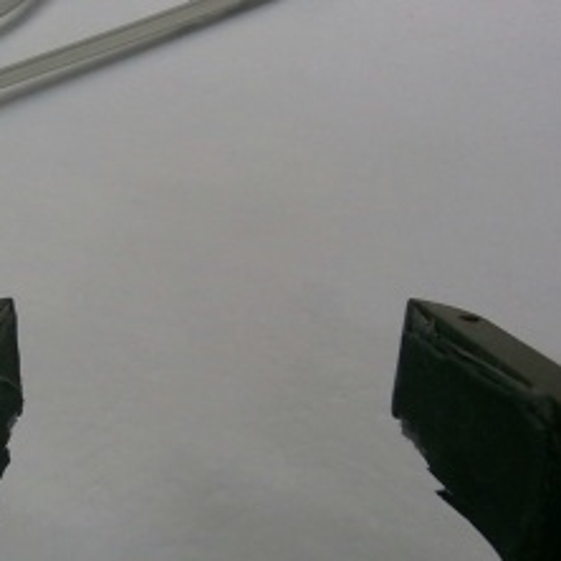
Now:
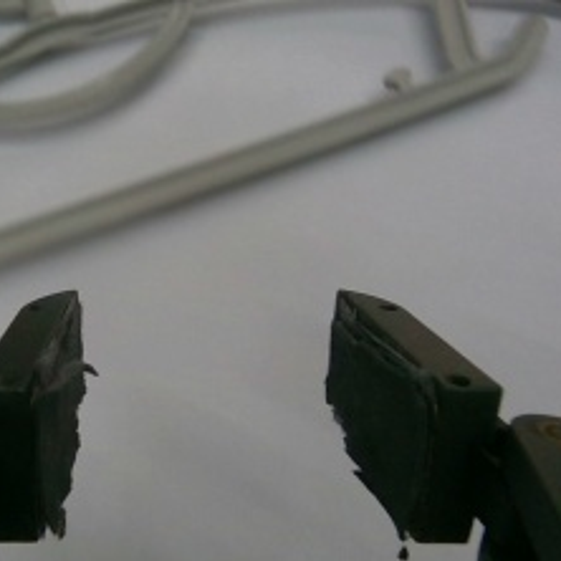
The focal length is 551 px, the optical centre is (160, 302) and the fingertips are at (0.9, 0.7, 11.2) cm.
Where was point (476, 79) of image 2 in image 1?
out of view
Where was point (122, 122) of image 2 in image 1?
[2, 45]
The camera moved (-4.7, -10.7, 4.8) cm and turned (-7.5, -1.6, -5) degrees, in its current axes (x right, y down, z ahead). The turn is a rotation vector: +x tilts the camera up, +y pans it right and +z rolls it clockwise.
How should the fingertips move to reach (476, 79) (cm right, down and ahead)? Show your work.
Match in image 1: out of view, so can't triangulate
Depth by eye ~ 21.1 cm
Right of the camera = (x - centre x) * depth / focal length = (476 - 160) * 21.1 / 551 = 12.1 cm
Down from the camera = (y - centre y) * depth / focal length = (79 - 302) * 21.1 / 551 = -8.5 cm
From the fingertips = (right, down, depth) - fingertips = (12.1, -8.5, 21.1) - (0.9, 0.7, 11.2) = (11.2, -9.2, 9.9) cm
Is that point where the fingertips would close? no
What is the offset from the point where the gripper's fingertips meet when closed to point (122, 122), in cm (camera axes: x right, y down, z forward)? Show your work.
Match in image 1: (2, 45)
Lens distortion: small
Corrected for the turn = (2, 45) rotated by (7.5, 1.6, 5) degrees = (35, -60)
Shift in y = -60 - 122 = -182 px
Pixels from centre = -60 - 302 = -362 px
Depth = (focal length * move down - pixels from centre * move ahead) / shift = (551 * (-10.7) - (-362) * 4.8) / (-182) = (-5895.7 - (-1737.6)) / (-182) = -4158.1 / (-182) = 22.8 cm
Right of the camera = (x - centre x) * depth / focal length = (122 - 160) * 22.8 / 551 = -1.6 cm
Down from the camera = (y - centre y) * depth / focal length = (122 - 302) * 22.8 / 551 = -7.4 cm
From the fingertips = (right, down, depth) - fingertips = (-1.6, -7.4, 22.8) - (0.9, 0.7, 11.2) = (-2.5, -8.1, 11.6) cm
Is that point where the fingertips would close? no
